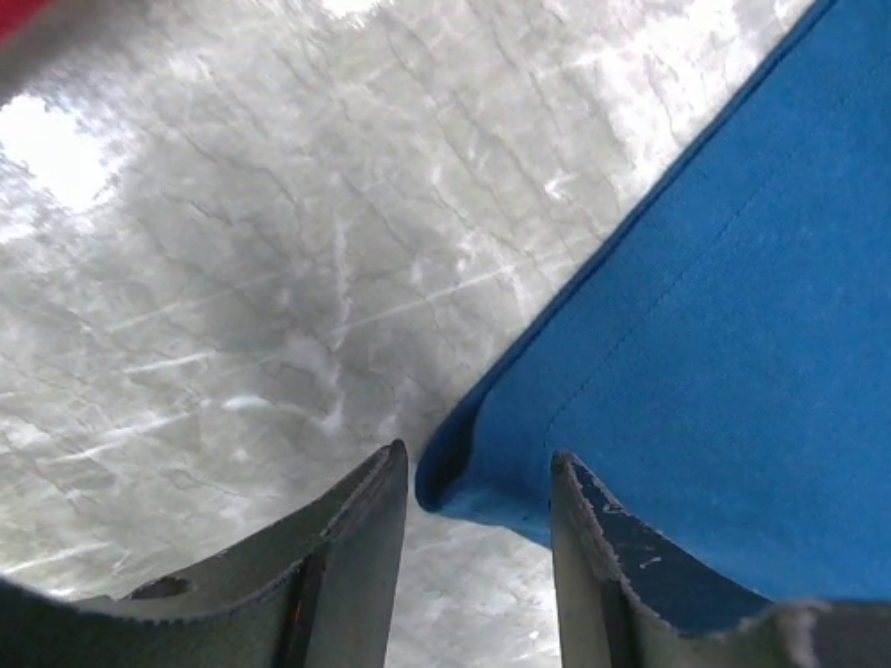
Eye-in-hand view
Input: How long is a straight line from the fingertips to the blue cloth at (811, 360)?
Output: 4.1 inches.
